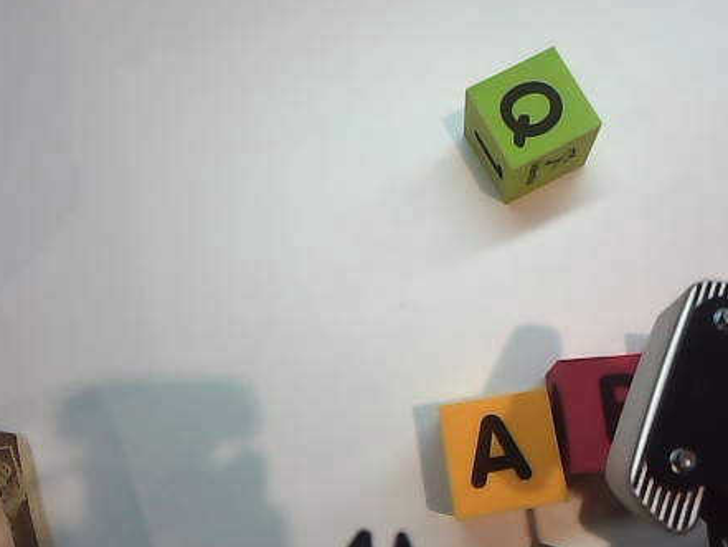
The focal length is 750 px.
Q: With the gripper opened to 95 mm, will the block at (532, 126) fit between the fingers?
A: Yes
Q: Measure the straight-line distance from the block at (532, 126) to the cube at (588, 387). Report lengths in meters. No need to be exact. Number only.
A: 0.13
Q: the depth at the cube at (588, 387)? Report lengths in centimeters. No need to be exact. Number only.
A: 34
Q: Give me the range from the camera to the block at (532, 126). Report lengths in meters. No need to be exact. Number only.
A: 0.37
